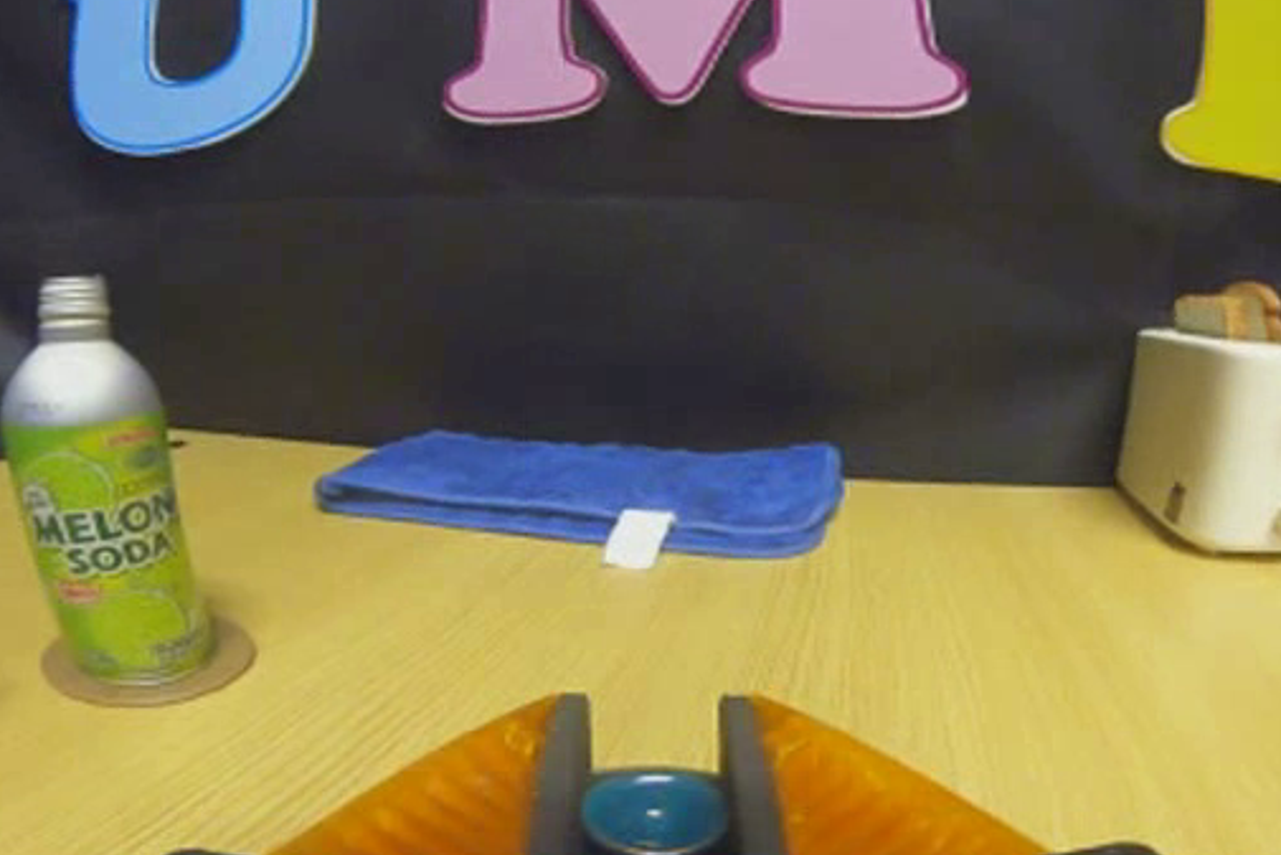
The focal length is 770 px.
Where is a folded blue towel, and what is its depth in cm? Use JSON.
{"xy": [579, 488], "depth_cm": 50.4}
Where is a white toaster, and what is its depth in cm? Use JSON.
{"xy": [1251, 435], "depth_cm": 33.8}
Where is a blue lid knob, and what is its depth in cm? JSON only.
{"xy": [653, 838], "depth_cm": 10.0}
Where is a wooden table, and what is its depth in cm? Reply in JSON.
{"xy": [1053, 714], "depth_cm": 24.8}
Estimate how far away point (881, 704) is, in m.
0.268
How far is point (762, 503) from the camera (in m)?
0.493
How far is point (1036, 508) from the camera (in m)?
0.514
